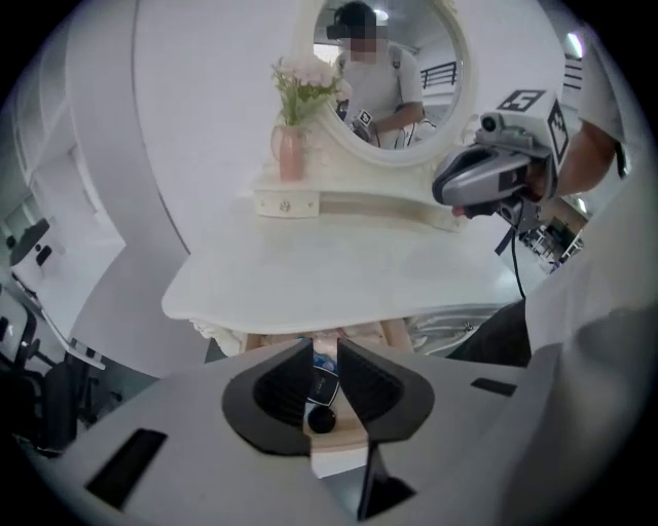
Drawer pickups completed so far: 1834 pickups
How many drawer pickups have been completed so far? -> 1834 pickups
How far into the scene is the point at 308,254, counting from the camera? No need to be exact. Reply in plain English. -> The camera sees the point at 308,254 at a depth of 0.32m.
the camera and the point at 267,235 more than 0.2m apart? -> Yes
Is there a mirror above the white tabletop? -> Yes, there is.
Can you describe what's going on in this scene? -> A white vanity with a round mirror and a vase of flowers stands against a pale wall, with a drawer partly open below the tabletop. A gripper's dark jaws are at the bottom of the view, and a person in a white top holds another handheld device on the right. The person is also reflected in the mirror, wearing a dark headset.
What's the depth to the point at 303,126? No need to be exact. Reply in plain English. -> The distance from the camera to the point at 303,126 is 0.33m.
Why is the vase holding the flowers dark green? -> The vase isn't dark green; it's pink.
